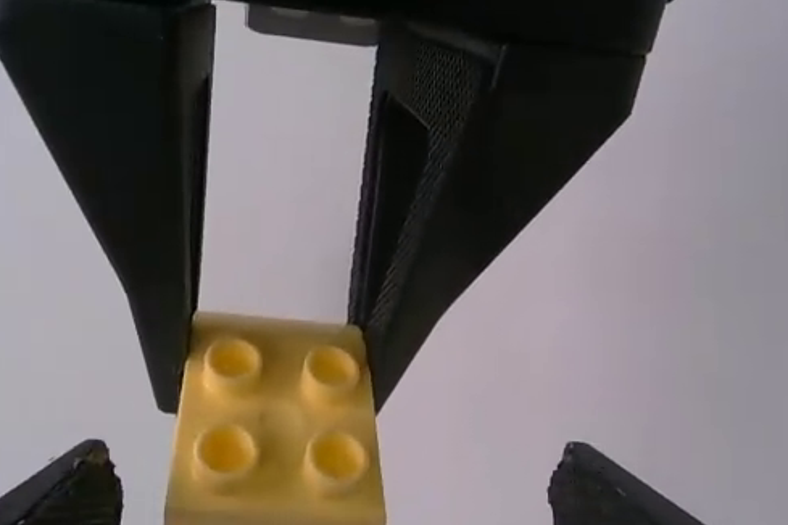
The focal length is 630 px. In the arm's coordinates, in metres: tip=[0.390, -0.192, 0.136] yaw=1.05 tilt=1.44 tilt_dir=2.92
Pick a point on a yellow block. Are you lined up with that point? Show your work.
Yellow block: pixel (274, 442)
Where the gripper would land if lowered vertically: (331, 475)
Offset right in the image ~ 0.002 m
Offset up in the image ~ 0.002 m
Image right, in the arm's axes = (cos(yaw), sin(yaw)) = (cos(1.05), sin(1.05)) = (0.498, 0.867)
Image up, in the arm's axes = (-sin(yaw), cos(yaw)) = (-0.867, 0.498)
Move = offset right * image right + offset up * image up = 0.002 * (0.498, 0.867) + 0.002 * (-0.867, 0.498) = (-0.001, 0.003) m
Target = tip + move = (0.390, -0.192) + (-0.001, 0.003) = (0.389, -0.189) m
Distance to move = sqrt((-0.001)**2 + 0.003**2) = 0.003 m
Lined up (within 0.02 m)? 0.003 < 0.02, so yes
